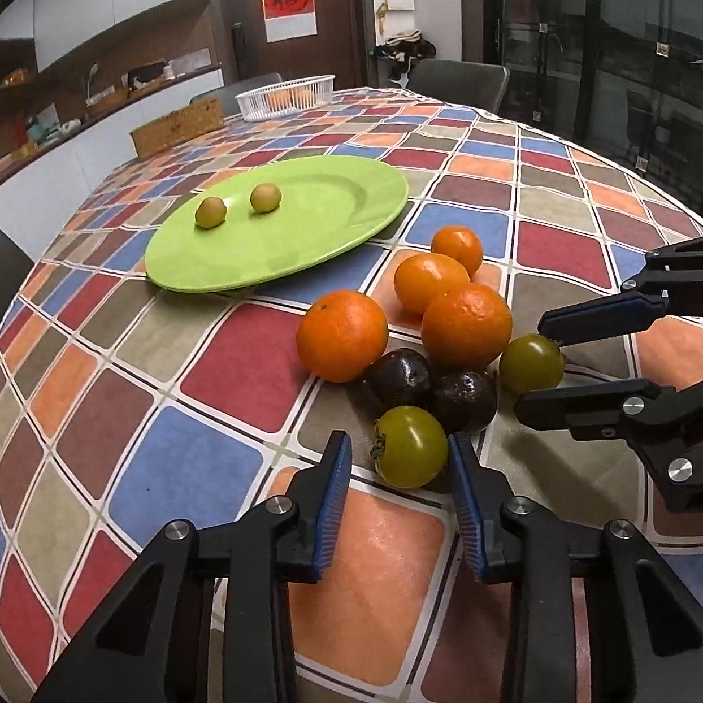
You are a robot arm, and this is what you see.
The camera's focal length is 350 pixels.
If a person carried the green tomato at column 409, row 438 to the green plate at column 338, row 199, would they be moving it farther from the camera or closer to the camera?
farther
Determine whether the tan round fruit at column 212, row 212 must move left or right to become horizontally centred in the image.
right
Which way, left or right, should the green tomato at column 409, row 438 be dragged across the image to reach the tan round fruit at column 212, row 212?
left
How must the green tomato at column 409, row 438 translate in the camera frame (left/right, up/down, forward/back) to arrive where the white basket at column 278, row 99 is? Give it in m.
left: 0.276, up: 0.599, forward: 0.488
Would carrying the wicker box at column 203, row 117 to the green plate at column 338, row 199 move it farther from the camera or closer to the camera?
closer
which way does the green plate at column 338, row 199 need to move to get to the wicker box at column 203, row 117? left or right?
left
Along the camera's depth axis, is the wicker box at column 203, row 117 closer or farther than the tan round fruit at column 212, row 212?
farther
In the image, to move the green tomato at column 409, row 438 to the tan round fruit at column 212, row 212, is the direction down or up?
up
